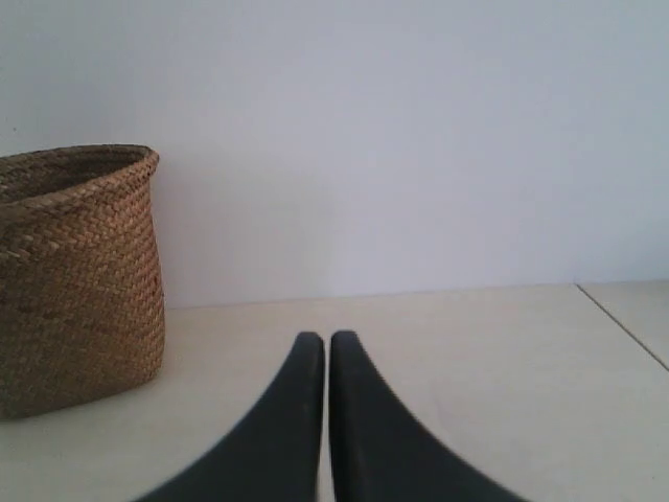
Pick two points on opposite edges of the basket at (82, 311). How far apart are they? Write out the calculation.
True span: about 28.0 cm
Edge pixels: (82, 146), (82, 403)
Span in pixels = 403 - 146 = 257 px
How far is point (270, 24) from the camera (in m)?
0.56
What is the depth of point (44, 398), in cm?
51.2
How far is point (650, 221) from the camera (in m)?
0.68
